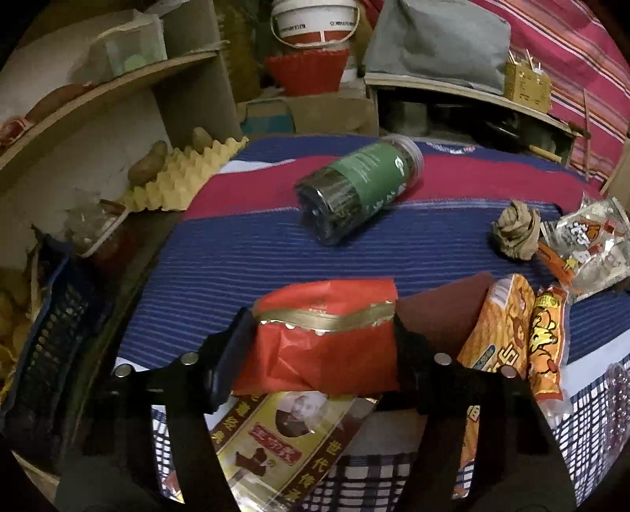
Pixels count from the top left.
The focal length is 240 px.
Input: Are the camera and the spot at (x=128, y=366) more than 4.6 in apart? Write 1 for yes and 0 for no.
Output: 0
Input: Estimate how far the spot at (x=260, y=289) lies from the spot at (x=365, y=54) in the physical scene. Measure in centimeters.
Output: Roughly 86.2 cm.
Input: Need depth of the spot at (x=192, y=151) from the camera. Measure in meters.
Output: Roughly 0.560 m.
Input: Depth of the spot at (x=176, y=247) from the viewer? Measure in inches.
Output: Roughly 8.7 in.
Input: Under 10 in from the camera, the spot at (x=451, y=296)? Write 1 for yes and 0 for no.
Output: 1
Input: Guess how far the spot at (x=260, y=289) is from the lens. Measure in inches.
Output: Roughly 6.9 in.
